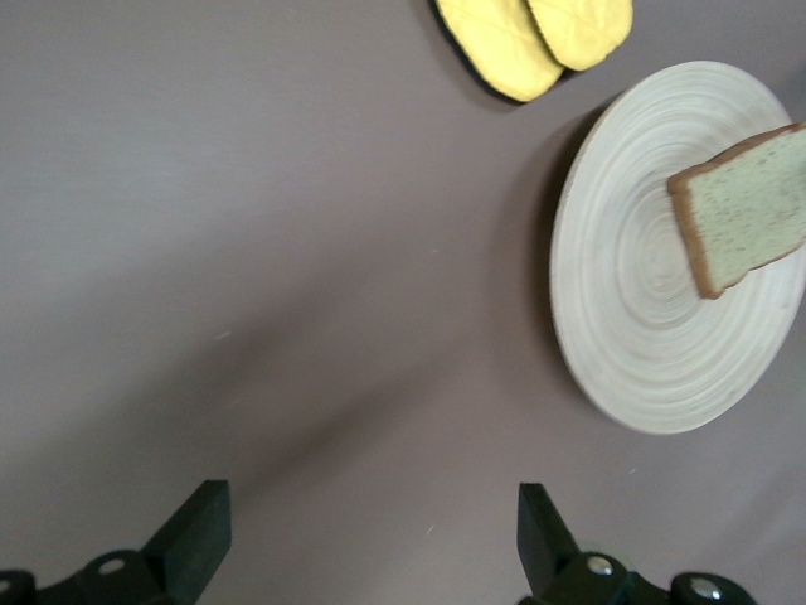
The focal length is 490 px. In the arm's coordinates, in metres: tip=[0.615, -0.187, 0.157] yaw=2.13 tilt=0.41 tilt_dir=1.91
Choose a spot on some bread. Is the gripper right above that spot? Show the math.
Bread: at (739, 202)
Where the gripper would land: (290, 367)
Offset right in the image: about 0.369 m
Offset up in the image: about 0.101 m
Image right, in the arm's axes = (cos(yaw), sin(yaw)) = (cos(2.13), sin(2.13)) = (-0.531, 0.848)
Image up, in the arm's axes = (-sin(yaw), cos(yaw)) = (-0.848, -0.531)
Move = offset right * image right + offset up * image up = 0.369 * (-0.531, 0.848) + 0.101 * (-0.848, -0.531) = (-0.282, 0.259) m
Goal = tip + move = (0.615, -0.187) + (-0.282, 0.259) = (0.333, 0.072) m
Distance to move = sqrt((-0.282)^2 + 0.259^2) = 0.383 m
Lined up (within 0.02 m)? 0.383 >= 0.02, so no
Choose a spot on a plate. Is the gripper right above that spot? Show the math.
Plate: at (664, 358)
Where the gripper would land: (290, 367)
Offset right in the image: about 0.315 m
Offset up in the image: about -0.031 m
Image right, in the arm's axes = (cos(yaw), sin(yaw)) = (cos(2.13), sin(2.13)) = (-0.531, 0.848)
Image up, in the arm's axes = (-sin(yaw), cos(yaw)) = (-0.848, -0.531)
Move = offset right * image right + offset up * image up = 0.315 * (-0.531, 0.848) + (-0.031) * (-0.848, -0.531) = (-0.141, 0.284) m
Goal = tip + move = (0.615, -0.187) + (-0.141, 0.284) = (0.474, 0.097) m
Distance to move = sqrt((-0.141)^2 + 0.284^2) = 0.317 m
Lined up (within 0.02 m)? 0.317 >= 0.02, so no
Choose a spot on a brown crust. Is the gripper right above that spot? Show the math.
Brown crust: at (678, 183)
Where the gripper would land: (290, 367)
Offset right in the image: about 0.309 m
Offset up in the image: about 0.117 m
Image right, in the arm's axes = (cos(yaw), sin(yaw)) = (cos(2.13), sin(2.13)) = (-0.531, 0.848)
Image up, in the arm's axes = (-sin(yaw), cos(yaw)) = (-0.848, -0.531)
Move = offset right * image right + offset up * image up = 0.309 * (-0.531, 0.848) + 0.117 * (-0.848, -0.531) = (-0.263, 0.200) m
Goal = tip + move = (0.615, -0.187) + (-0.263, 0.200) = (0.352, 0.013) m
Distance to move = sqrt((-0.263)^2 + 0.200^2) = 0.330 m
Lined up (within 0.02 m)? 0.330 >= 0.02, so no
